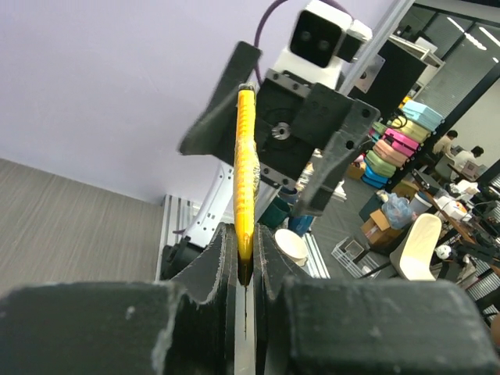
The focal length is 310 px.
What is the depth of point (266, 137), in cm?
27.3
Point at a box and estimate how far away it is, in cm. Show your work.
Location: (377, 230)
Edge pixels: (368, 219), (390, 241)
Apparent span = √((390 - 368)² + (241 - 219)²) = 31 px
Real span ≈ 32.4 cm
Distance from the camera = focal length · real span / apparent span = 310 · 32.4 / 31 = 324.0 cm
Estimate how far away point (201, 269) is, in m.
0.09
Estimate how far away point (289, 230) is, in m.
1.02
